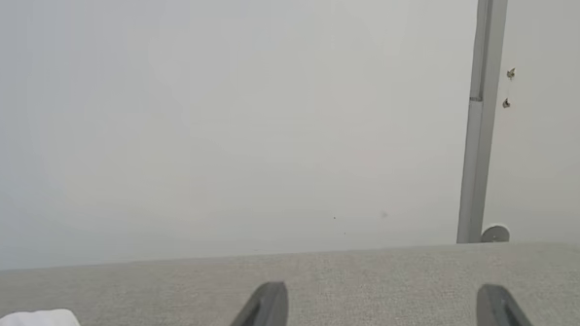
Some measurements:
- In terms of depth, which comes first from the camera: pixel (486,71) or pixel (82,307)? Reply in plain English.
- Pixel (82,307) sits closer.
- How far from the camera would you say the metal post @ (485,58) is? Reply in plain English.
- Depth: 574 mm.
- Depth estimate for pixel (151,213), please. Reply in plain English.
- Roughly 610 mm from the viewpoint.
